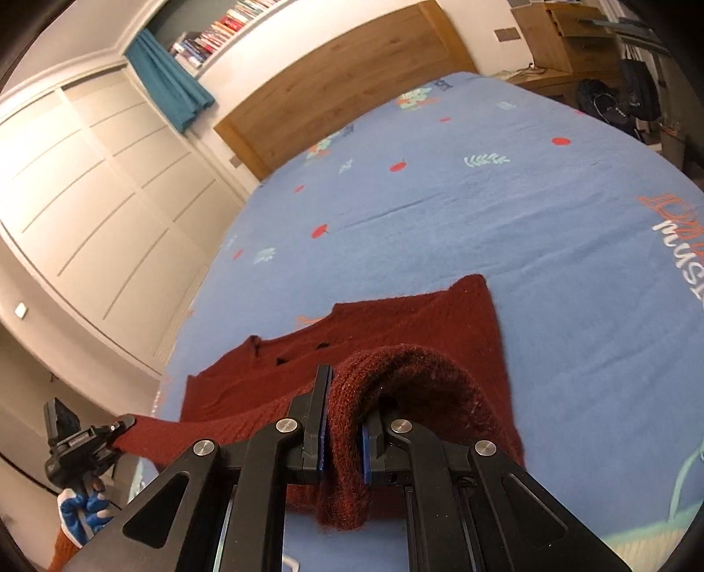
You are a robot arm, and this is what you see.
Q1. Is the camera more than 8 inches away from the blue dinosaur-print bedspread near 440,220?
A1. yes

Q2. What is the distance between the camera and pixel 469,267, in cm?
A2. Maybe 30.9 centimetres.

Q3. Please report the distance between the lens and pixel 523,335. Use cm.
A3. Around 22.1 centimetres.

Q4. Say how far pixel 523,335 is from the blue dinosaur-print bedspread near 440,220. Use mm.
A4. It comes to 234 millimetres.

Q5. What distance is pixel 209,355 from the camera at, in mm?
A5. Roughly 552 millimetres from the viewpoint.

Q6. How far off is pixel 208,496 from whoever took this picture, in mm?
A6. 50 millimetres.

